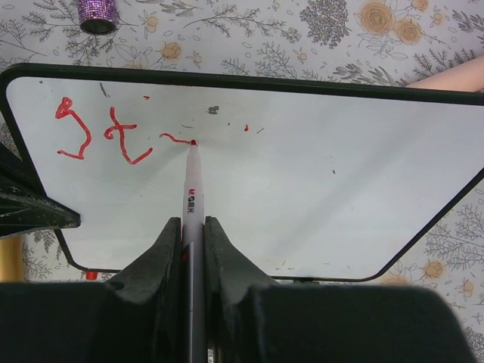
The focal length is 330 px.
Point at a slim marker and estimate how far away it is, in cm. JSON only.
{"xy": [193, 181], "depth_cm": 15.7}
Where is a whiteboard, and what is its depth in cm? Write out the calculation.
Pixel: (325, 174)
Edge pixels: (32, 165), (468, 190)
Size in pixels = √((468 - 32)² + (190 - 165)²) = 437 px
Real size ≈ 29.6 cm
Depth = focal length × real size / size in pixels = 330 × 29.6 / 437 = 22.4 cm
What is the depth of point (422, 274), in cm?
35.8
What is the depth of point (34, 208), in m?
0.227
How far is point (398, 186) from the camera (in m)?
0.225
